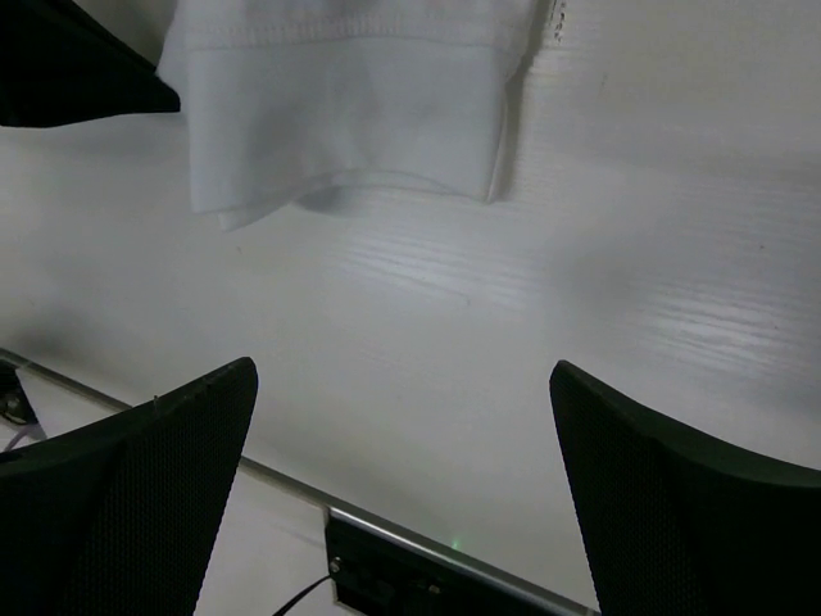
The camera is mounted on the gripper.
With view-space z negative in front of the camera, would the metal strip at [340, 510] or the clothing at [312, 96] have a z of smaller magnitude? Answer the clothing or the metal strip.

The clothing.

If the gripper needs to reach the metal strip, does it go left or right from the camera's viewpoint?

Left.

If both were identical tools, which would look smaller to this wrist camera, the clothing or the metal strip?

The metal strip.

Would a small leftward shift of the gripper, as seen by the wrist camera, take it away from or toward the clothing?

Toward.

